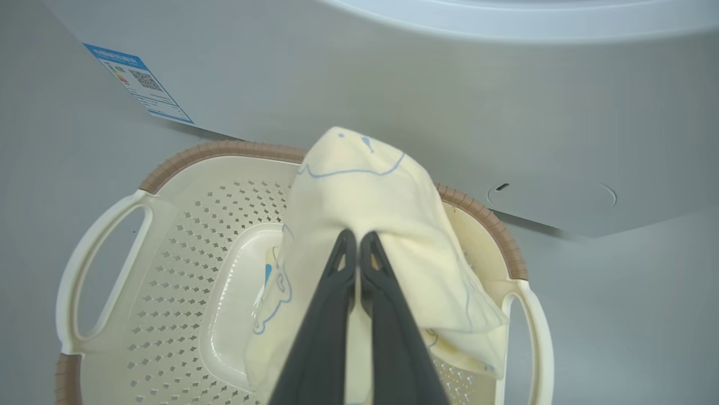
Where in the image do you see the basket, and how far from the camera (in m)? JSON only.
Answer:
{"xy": [224, 148], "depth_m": 0.238}

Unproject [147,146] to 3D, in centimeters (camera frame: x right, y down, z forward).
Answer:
(-27.7, -6.6, 35.7)

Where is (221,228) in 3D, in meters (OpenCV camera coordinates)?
(-0.141, 0.033, 0.283)

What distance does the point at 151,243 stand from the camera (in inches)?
8.28

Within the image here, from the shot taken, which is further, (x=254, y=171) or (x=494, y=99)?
(x=254, y=171)

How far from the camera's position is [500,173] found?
28.3 cm

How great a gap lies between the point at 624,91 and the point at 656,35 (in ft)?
0.12

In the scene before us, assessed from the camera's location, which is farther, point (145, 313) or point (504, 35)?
point (145, 313)

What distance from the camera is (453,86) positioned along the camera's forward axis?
0.20m

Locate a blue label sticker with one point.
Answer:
(141,84)

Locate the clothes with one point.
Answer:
(371, 192)

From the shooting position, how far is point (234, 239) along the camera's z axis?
301mm

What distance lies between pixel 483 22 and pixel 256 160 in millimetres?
210

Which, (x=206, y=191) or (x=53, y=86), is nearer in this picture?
(x=206, y=191)

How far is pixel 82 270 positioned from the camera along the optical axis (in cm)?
16.1

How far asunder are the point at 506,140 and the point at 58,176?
52.2 centimetres

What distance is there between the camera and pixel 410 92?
0.22m

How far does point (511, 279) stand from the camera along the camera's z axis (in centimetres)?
19.9

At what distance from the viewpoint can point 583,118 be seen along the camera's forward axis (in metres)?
0.19

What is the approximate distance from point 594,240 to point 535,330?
0.936 ft
